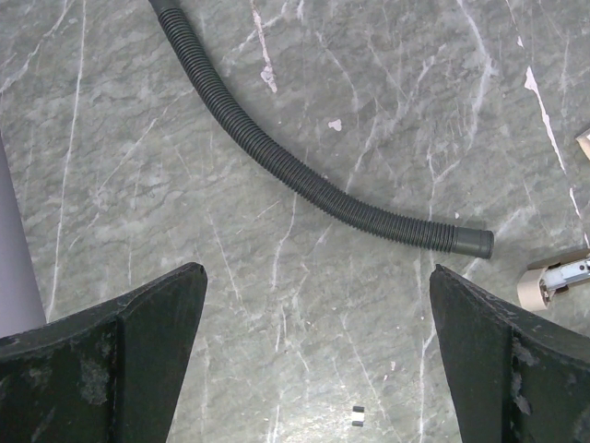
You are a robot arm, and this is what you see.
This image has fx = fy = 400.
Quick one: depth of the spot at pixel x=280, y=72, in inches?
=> 14.9 inches
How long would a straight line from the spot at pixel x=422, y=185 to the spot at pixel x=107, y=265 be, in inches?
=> 12.1 inches
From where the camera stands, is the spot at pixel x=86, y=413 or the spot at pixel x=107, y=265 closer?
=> The spot at pixel x=86, y=413
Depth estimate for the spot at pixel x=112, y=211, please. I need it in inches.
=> 15.8 inches
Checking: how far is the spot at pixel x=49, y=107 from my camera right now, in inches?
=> 16.5 inches
